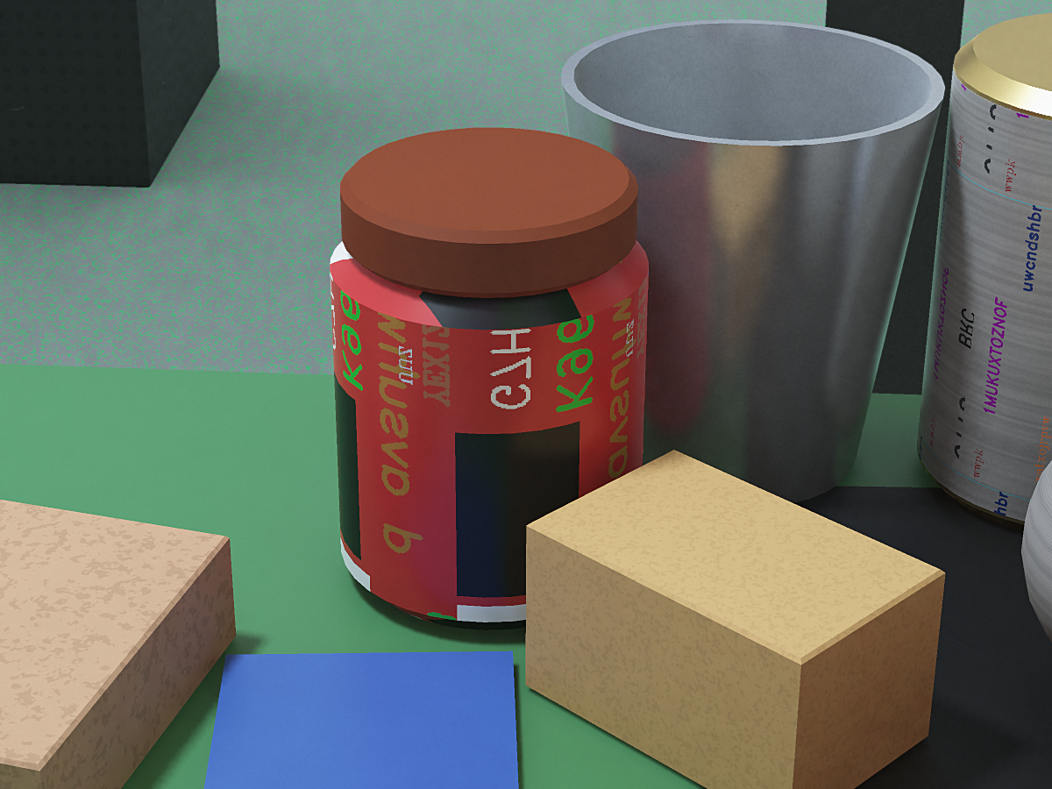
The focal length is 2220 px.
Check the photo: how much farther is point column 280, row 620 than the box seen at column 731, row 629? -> Around 0.077 m.
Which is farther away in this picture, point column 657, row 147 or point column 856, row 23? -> Point column 856, row 23.
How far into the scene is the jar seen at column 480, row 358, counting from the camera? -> Around 0.460 m.
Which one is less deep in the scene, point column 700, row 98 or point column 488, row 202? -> Point column 488, row 202.
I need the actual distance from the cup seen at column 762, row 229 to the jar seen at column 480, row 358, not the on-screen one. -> Around 0.080 m.
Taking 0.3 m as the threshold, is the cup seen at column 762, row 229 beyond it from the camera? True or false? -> True.
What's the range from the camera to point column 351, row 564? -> Around 0.505 m.
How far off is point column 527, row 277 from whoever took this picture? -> Around 0.455 m.
